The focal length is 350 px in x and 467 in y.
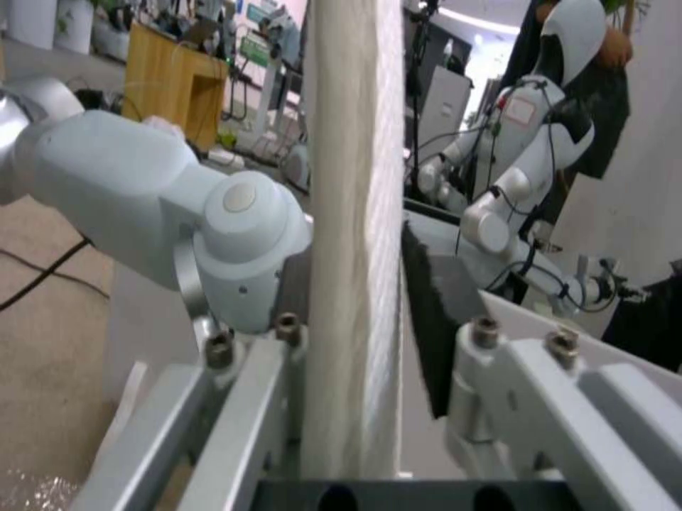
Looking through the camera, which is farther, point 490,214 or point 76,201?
point 490,214

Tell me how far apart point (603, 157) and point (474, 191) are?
108.3 centimetres

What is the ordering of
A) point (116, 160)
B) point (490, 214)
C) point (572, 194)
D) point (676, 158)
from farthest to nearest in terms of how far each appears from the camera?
point (572, 194), point (676, 158), point (490, 214), point (116, 160)

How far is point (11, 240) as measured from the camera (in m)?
0.879

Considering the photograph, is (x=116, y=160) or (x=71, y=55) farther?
(x=71, y=55)

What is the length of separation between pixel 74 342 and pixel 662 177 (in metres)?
2.157

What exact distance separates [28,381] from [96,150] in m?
0.649

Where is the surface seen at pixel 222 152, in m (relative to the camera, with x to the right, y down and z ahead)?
(-0.761, -0.490, 2.199)

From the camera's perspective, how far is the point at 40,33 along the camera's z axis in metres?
2.486

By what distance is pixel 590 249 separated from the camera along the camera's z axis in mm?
1726

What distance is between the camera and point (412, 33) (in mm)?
1855

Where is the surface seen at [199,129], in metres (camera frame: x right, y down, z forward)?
(-0.922, -0.613, 2.234)

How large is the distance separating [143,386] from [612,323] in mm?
1734

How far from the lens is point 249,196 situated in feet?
0.807

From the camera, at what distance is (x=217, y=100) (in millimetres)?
2320

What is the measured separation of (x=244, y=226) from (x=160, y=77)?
6.409 feet

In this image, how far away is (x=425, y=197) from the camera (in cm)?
148.2

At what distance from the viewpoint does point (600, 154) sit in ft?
5.988

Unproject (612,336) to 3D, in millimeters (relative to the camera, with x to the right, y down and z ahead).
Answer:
(1148, 261, 1443)

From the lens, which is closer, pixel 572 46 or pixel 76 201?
pixel 76 201

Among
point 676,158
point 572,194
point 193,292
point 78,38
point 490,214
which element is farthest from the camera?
point 78,38

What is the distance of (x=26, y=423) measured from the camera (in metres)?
0.637

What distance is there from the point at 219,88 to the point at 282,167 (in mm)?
571
